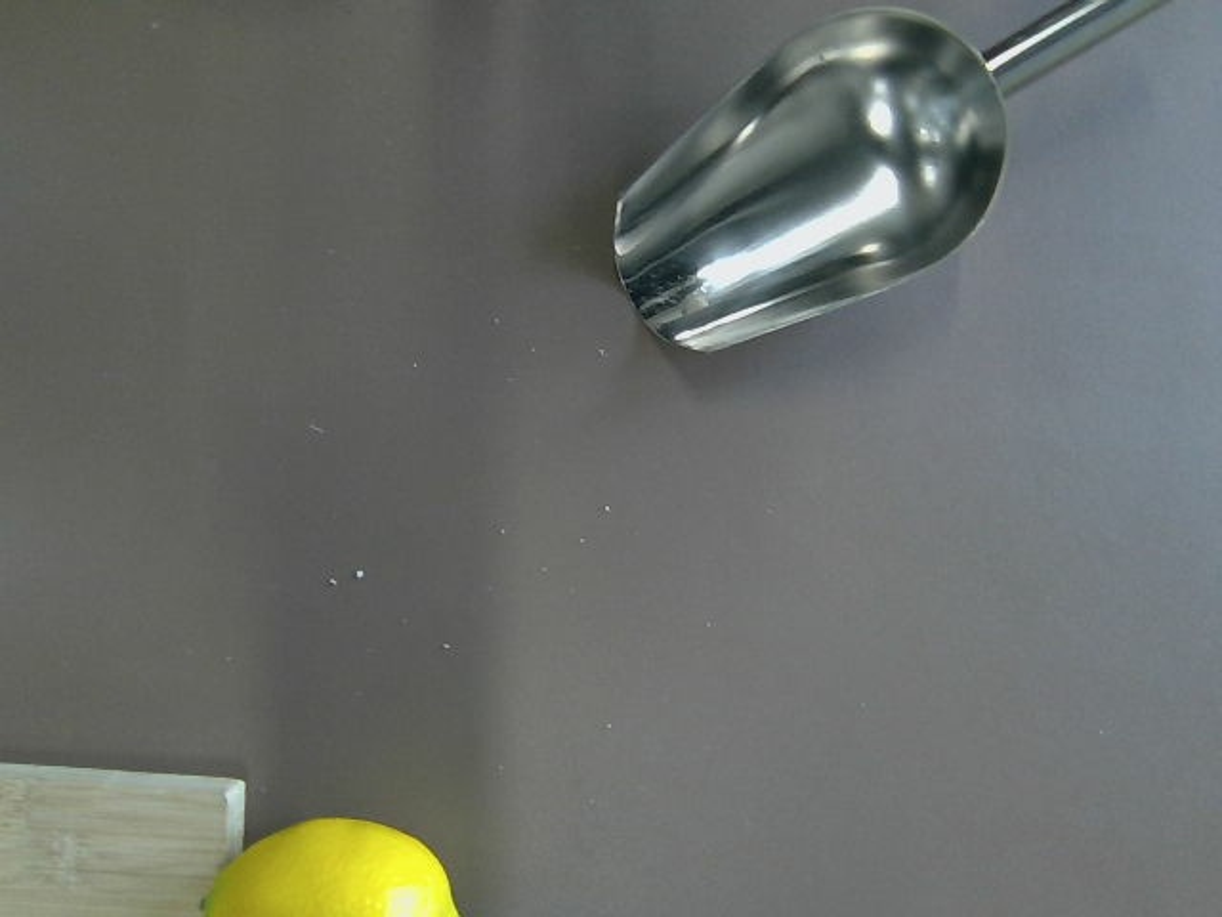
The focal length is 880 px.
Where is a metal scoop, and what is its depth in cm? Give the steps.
Pixel: (850, 163)
Endpoints: (799, 38), (969, 234)
Size in pixels = √((969 − 799)² + (234 − 38)²) = 259 px
Actual size ≈ 9.5 cm
Depth = focal length × actual size ÷ size in pixels = 880 × 9.5 ÷ 259 = 32.3 cm
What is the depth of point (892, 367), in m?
0.36
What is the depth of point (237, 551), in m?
0.35
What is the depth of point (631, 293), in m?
0.35
